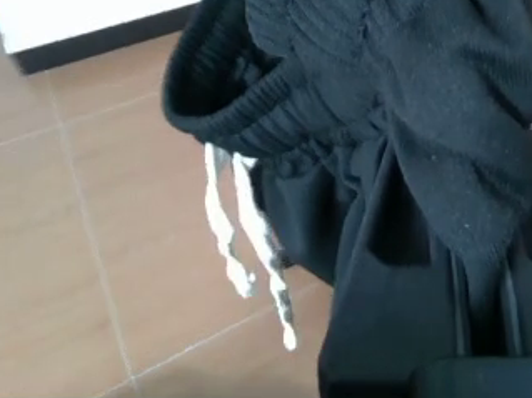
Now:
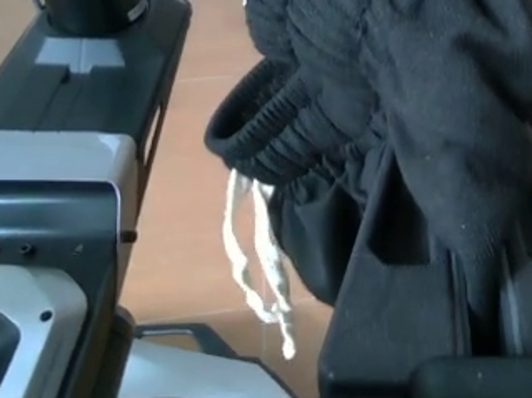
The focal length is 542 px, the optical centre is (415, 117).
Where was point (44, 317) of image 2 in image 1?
out of view
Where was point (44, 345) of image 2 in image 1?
out of view
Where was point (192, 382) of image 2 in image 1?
out of view
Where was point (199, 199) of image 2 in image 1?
[10, 291]
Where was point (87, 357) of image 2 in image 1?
out of view
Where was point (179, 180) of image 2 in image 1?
out of view
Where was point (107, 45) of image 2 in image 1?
out of view
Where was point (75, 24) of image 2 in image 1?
out of view
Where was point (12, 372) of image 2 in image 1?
out of view
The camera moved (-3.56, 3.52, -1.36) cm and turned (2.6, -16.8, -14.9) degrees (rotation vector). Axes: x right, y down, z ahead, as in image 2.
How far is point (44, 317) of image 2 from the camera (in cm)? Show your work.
Match in image 1: out of view, so can't triangulate
Depth ≈ 34.8 cm
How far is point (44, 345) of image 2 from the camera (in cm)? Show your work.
Match in image 1: out of view, so can't triangulate
Depth ≈ 33.5 cm
